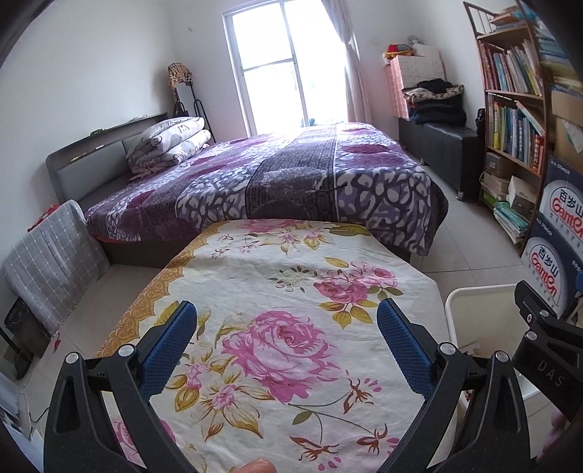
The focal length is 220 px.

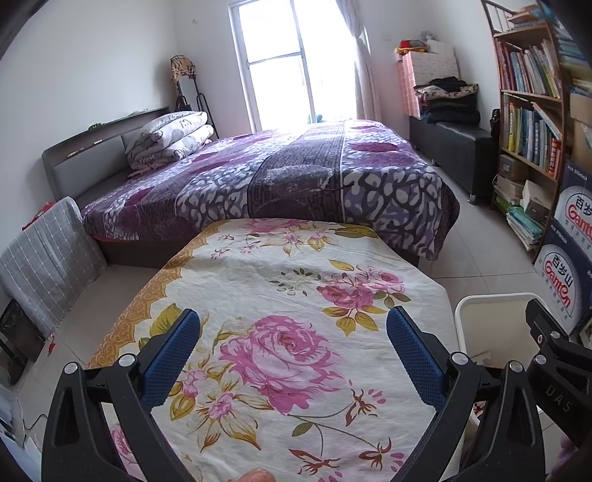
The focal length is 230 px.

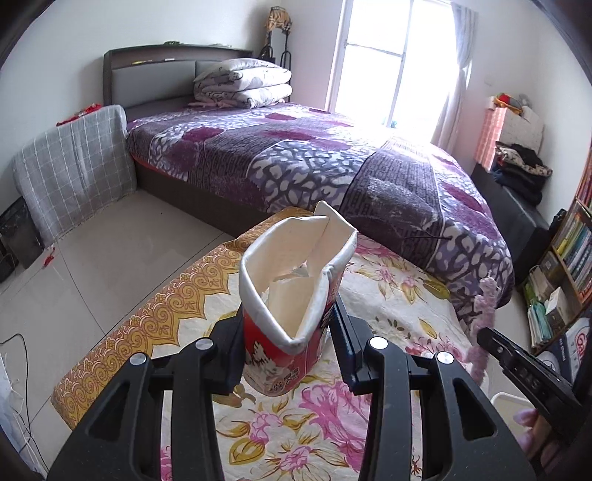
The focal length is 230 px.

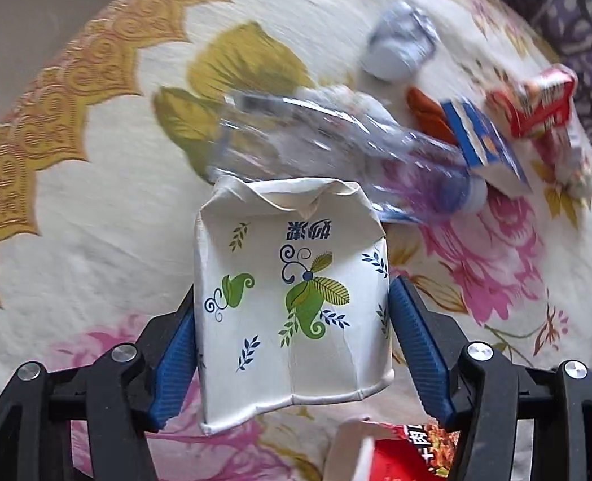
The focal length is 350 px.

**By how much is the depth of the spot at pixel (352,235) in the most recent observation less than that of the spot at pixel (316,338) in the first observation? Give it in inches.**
7.0 inches

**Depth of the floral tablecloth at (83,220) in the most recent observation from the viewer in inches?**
7.6 inches

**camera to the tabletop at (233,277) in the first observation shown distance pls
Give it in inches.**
17.4 inches

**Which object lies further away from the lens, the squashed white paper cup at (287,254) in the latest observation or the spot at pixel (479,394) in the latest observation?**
The squashed white paper cup at (287,254) in the latest observation

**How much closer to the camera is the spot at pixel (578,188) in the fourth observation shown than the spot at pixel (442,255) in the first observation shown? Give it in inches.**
18.1 inches

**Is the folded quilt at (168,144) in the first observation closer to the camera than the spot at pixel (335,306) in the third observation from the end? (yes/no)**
No

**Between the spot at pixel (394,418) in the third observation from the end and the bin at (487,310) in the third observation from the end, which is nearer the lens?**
The spot at pixel (394,418) in the third observation from the end

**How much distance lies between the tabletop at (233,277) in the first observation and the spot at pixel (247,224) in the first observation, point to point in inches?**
8.5 inches

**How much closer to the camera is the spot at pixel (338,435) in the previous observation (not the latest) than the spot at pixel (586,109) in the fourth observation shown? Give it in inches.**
7.9 inches

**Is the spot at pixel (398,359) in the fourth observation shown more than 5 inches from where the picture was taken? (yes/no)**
Yes

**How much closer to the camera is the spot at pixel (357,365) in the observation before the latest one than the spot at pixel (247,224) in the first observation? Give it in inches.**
21.8 inches

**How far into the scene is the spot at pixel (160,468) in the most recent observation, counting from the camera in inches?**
6.8 inches

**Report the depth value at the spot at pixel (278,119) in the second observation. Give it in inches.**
97.7 inches

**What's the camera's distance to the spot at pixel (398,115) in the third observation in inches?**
78.2 inches

